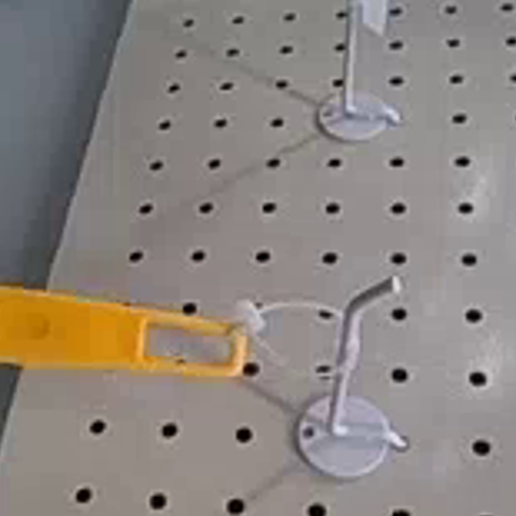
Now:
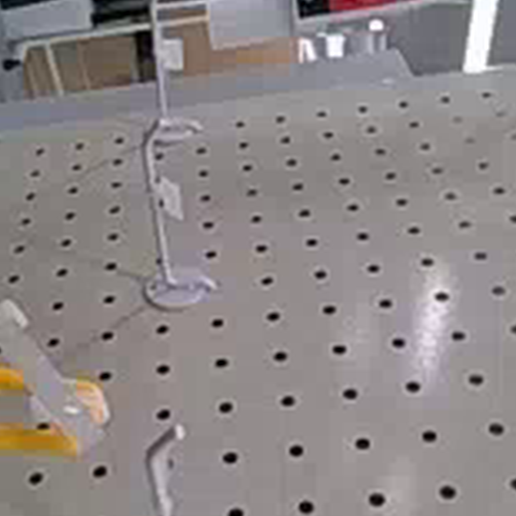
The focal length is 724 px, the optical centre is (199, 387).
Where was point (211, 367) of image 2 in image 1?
[386, 212]
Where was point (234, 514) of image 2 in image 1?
[398, 374]
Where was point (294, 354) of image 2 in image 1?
[481, 207]
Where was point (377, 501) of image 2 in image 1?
out of view
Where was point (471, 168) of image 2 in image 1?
out of view
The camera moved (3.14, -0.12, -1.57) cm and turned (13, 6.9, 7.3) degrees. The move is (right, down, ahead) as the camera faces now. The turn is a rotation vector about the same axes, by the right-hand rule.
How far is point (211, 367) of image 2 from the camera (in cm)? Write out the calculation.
In image 1: (386, 212)
Lens distortion: small
Without the rotation = (386, 212) rotated by (-13, -6.9, -7.3) degrees = (279, 366)
Parallax in x = 279 − 211 = 68 px
Pixels from centre = 279 − 199 = 80 px
Depth = (focal length × move right − pixels from centre × move ahead) / parallax = (724 × 3.14 − 80 × (-1.57)) / 68 = (2273.36 − (-125.6)) / 68 = 2398.96 / 68 = 35.3 cm
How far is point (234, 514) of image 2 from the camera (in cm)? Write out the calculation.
In image 1: (398, 374)
Lens distortion: small
Without the rotation = (398, 374) rotated by (-13, -6.9, -7.3) degrees = (317, 519)
Parallax in x = 317 − 234 = 83 px
Pixels from centre = 317 − 199 = 118 px
Depth = (focal length × move right − pixels from centre × move ahead) / parallax = (724 × 3.14 − 118 × (-1.57)) / 83 = (2273.36 − (-185.26)) / 83 = 2458.62 / 83 = 29.6 cm
